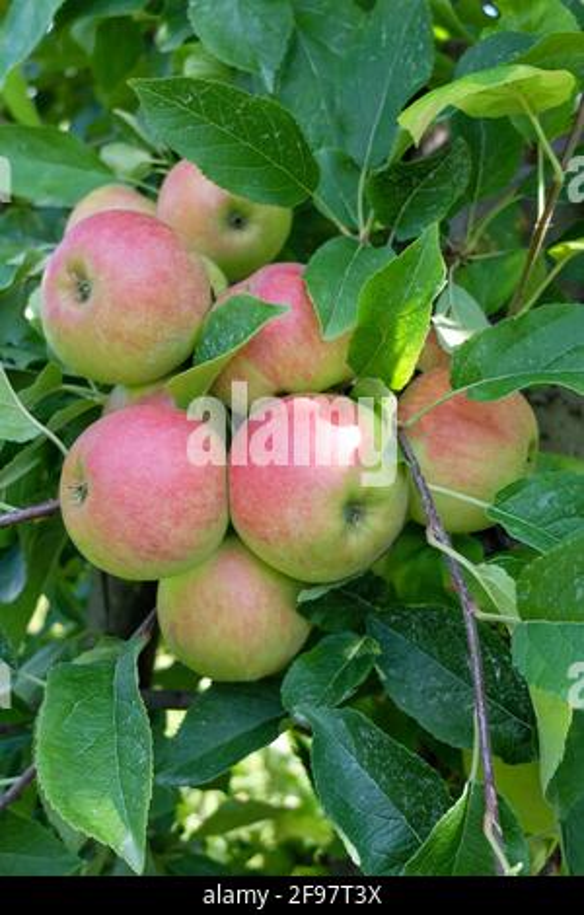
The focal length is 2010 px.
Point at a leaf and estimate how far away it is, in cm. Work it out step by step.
Location: (98, 752)
Edge pixels: (86, 662), (135, 871)
Span in the image = √((135 - 86)² + (871 - 662)²) = 215 px
Actual span ≈ 7.8 cm
Depth = focal length · actual span / span in the image = 2010 · 7.8 / 215 = 72.9 cm
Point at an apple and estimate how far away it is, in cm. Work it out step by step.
Location: (314, 487)
Edge pixels: (275, 400), (353, 573)
Span in the image = √((353 - 275)² + (573 - 400)²) = 190 px
Actual span ≈ 7.3 cm
Depth = focal length · actual span / span in the image = 2010 · 7.3 / 190 = 77.2 cm
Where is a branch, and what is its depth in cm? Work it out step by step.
Location: (474, 655)
Edge pixels: (403, 433), (505, 873)
Span in the image = √((505 - 403)² + (873 - 433)²) = 452 px
Actual span ≈ 15.5 cm
Depth = focal length · actual span / span in the image = 2010 · 15.5 / 452 = 68.9 cm
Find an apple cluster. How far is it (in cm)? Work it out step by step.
Location: (234, 493)
Edge pixels: (78, 205), (351, 575)
Span in the image = √((351 - 78)² + (575 - 205)²) = 460 px
Actual span ≈ 18.2 cm
Depth = focal length · actual span / span in the image = 2010 · 18.2 / 460 = 79.5 cm
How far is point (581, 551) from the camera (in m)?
0.700
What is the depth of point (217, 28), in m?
0.895
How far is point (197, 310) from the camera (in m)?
0.813
